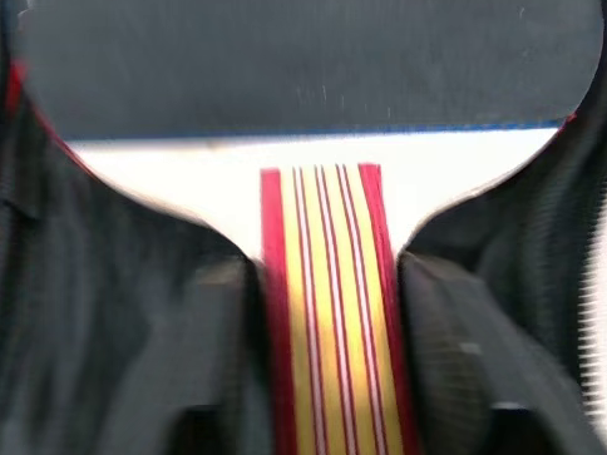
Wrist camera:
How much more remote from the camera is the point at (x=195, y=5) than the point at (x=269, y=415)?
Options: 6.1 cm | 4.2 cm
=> 4.2 cm
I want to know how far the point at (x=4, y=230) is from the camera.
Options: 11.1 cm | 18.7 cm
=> 11.1 cm
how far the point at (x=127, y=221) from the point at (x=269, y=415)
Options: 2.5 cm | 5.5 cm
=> 5.5 cm
